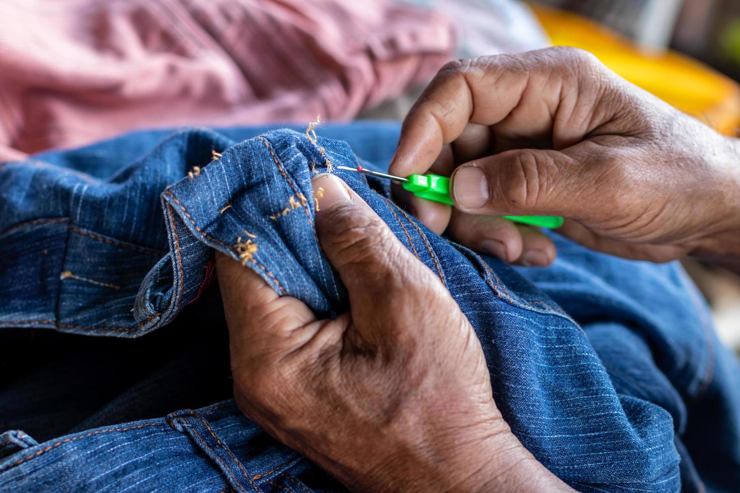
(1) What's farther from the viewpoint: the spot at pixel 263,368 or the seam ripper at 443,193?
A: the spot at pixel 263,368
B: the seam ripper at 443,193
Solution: B
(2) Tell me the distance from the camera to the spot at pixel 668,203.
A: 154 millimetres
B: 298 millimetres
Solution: B
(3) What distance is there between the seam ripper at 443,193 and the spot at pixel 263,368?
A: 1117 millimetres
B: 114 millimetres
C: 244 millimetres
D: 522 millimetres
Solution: B
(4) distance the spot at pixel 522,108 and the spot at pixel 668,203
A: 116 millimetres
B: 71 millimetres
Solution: B
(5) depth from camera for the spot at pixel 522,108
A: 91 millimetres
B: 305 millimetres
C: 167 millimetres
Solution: B
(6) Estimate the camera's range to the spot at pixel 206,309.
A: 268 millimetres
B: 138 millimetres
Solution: A
